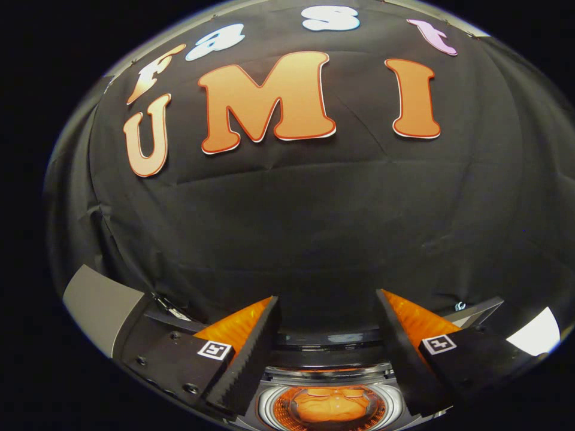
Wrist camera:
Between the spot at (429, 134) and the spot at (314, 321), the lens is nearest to the spot at (429, 134).
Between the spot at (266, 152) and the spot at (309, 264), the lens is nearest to the spot at (266, 152).
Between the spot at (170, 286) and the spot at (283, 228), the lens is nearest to the spot at (283, 228).
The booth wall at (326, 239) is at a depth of 60.7 centimetres.
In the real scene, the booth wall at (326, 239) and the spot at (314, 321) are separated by 54.3 centimetres, point to point.
